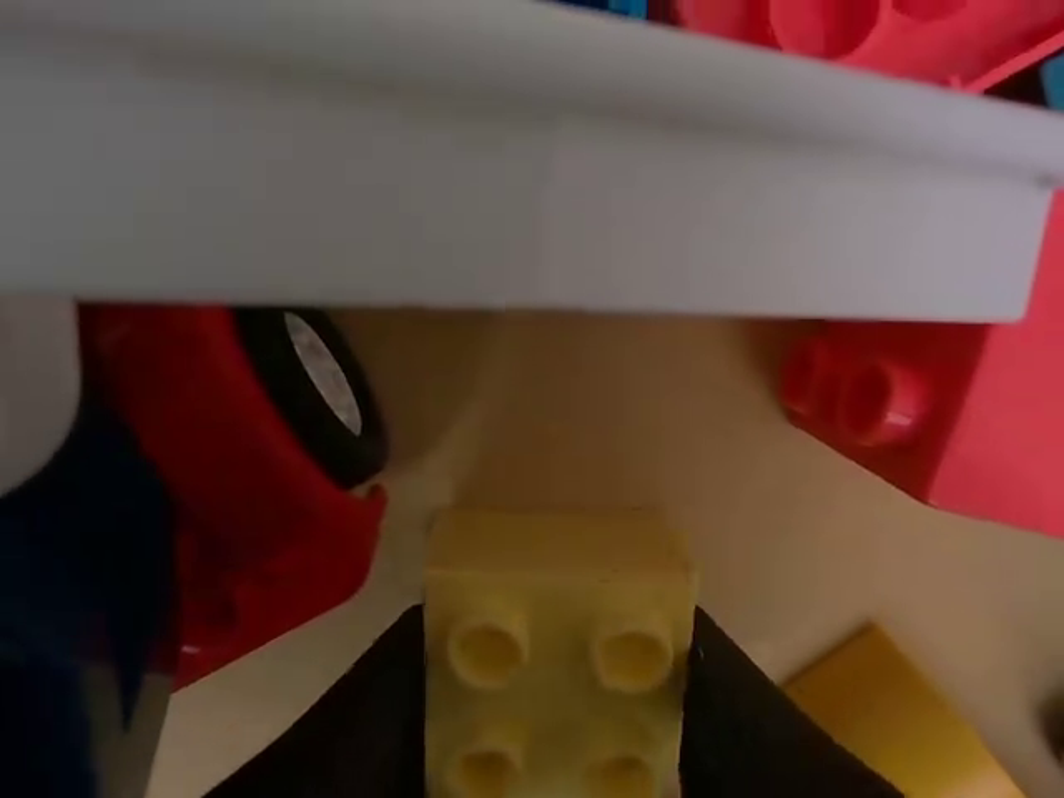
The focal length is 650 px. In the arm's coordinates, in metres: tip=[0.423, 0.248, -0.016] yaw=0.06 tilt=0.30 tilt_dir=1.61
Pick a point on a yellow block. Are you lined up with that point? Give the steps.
Yellow block: pixel (561, 639)
Going straight down, the gripper lands at: (549, 640)
Gap right in the picture ≈ 0.002 m
Gap up in the picture ≈ 0.009 m
Picture right, in the arm's axes = (cos(yaw), sin(yaw)) = (cos(0.06), sin(0.06)) = (0.998, 0.060)
Picture up, in the arm's axes = (-sin(yaw), cos(yaw)) = (-0.060, 0.998)
Move = gap right · picture right + gap up · picture up = 0.002 · (0.998, 0.060) + 0.009 · (-0.060, 0.998) = (0.001, 0.009) m
New position = tip + move = (0.423, 0.248) + (0.001, 0.009) = (0.424, 0.257) m
Distance to move = √(0.001² + 0.009²) = 0.009 m
Lined up (within 0.02 m)? 0.009 < 0.02, so yes
